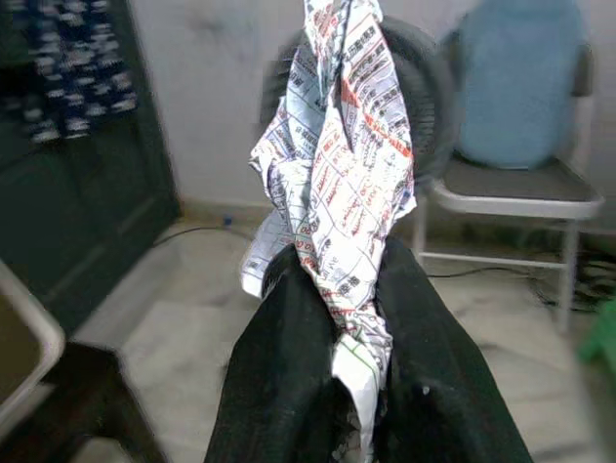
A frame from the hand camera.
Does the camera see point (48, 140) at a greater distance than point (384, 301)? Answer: yes
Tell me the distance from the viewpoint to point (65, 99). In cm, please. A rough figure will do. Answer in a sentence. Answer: Looking through the camera, point (65, 99) is about 88 cm away.
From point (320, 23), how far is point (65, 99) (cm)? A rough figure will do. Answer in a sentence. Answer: The distance from point (320, 23) to point (65, 99) is 100 cm.
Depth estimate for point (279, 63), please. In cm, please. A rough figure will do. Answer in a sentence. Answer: The distance from the camera to point (279, 63) is 51 cm.
